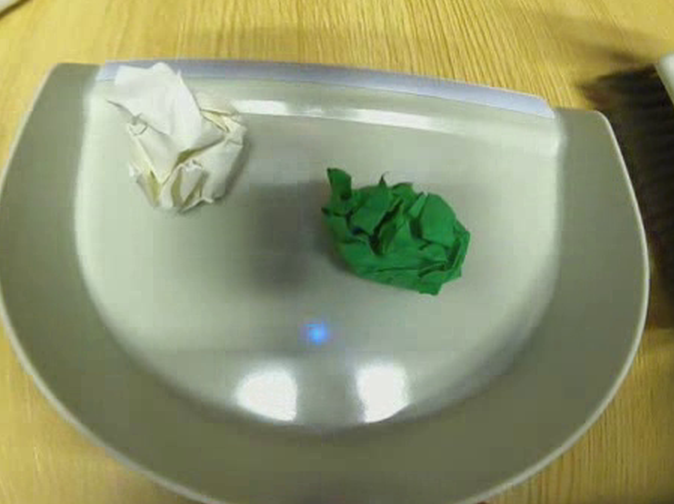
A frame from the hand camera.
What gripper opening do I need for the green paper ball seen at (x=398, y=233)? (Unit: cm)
4.9 centimeters
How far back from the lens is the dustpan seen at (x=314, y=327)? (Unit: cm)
15.1 centimeters
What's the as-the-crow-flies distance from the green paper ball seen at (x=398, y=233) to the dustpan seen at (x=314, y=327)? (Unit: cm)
4.3 centimeters
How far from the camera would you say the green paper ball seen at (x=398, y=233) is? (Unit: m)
0.148 meters
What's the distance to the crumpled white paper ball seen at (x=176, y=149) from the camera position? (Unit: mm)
142 millimeters
